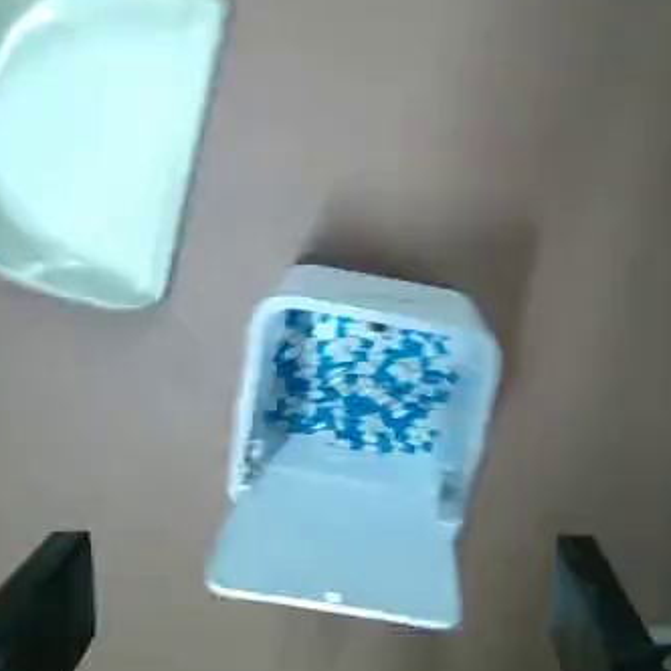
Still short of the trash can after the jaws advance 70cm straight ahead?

No.

